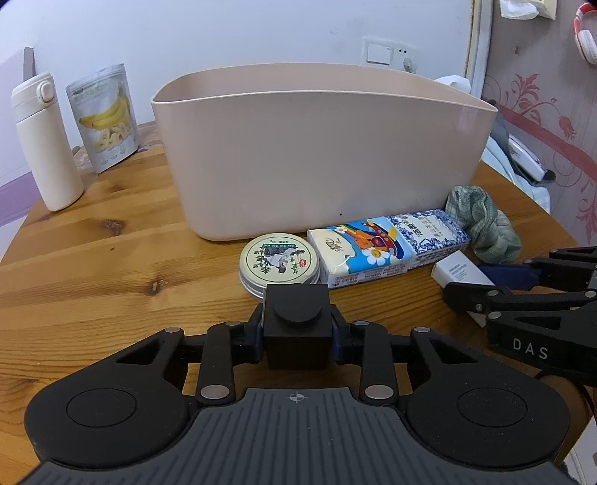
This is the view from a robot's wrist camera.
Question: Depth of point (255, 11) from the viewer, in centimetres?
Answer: about 43.3 centimeters

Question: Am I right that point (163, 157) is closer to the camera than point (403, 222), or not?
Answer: no

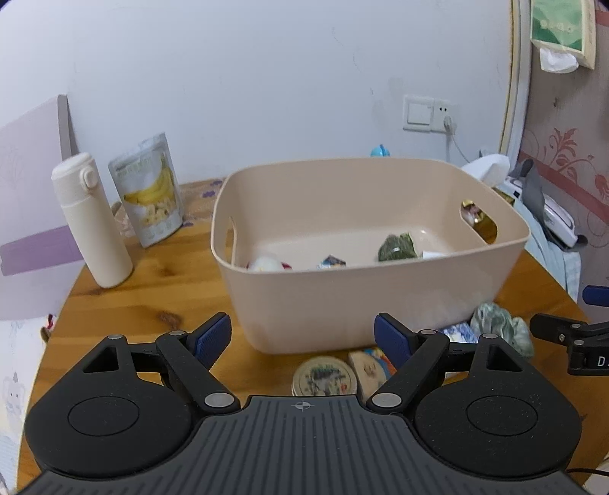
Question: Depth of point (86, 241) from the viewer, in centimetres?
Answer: about 28.2 centimeters

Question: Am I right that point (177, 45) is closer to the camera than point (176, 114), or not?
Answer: yes

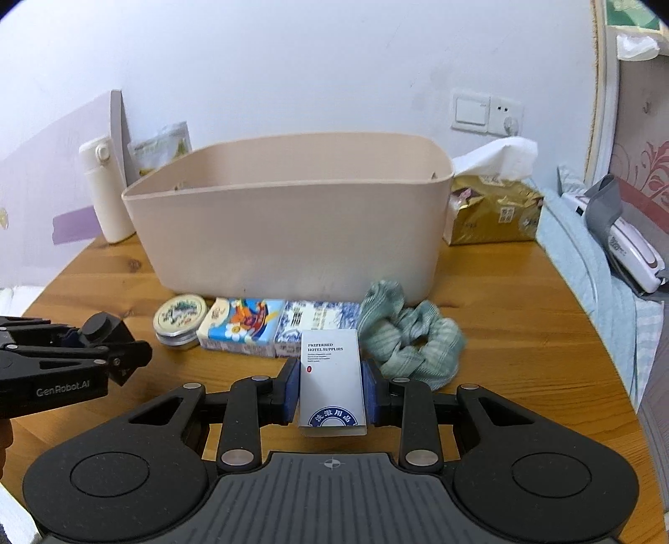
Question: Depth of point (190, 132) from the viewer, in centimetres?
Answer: about 62.1 centimeters

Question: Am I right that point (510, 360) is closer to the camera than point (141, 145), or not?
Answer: yes

